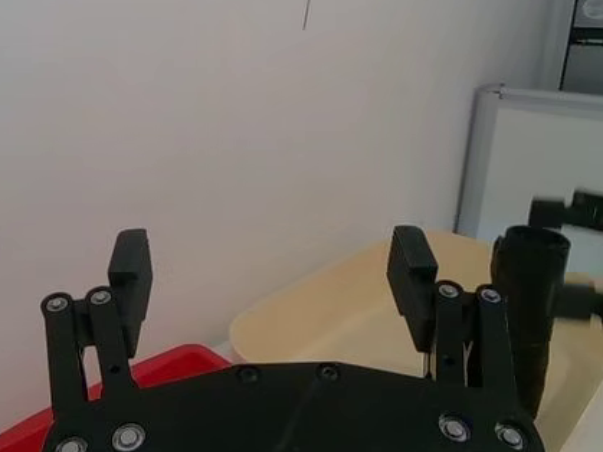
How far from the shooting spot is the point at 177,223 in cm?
47.5

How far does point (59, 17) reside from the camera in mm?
344

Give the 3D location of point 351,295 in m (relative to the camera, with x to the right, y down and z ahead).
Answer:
(0.057, 0.079, 0.660)

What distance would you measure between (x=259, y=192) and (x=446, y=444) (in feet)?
1.523

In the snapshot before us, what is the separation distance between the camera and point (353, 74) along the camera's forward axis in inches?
25.24

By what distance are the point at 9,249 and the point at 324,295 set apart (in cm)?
34.5

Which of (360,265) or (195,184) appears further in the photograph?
(360,265)

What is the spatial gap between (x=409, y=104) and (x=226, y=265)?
36.1 cm

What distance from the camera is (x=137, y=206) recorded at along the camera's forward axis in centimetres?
43.3

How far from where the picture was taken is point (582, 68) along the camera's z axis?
1.048 metres

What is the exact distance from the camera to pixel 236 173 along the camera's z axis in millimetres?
527

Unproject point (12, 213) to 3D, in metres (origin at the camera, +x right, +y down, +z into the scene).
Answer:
(-0.184, -0.008, 0.347)

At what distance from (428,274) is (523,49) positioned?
0.977 metres

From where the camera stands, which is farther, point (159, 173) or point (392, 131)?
point (392, 131)

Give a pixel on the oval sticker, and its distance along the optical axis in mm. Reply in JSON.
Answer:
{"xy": [602, 3], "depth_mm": 999}

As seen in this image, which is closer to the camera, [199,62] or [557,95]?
[199,62]

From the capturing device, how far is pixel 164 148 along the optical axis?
1.457ft

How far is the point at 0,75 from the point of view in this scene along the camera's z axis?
1.058ft
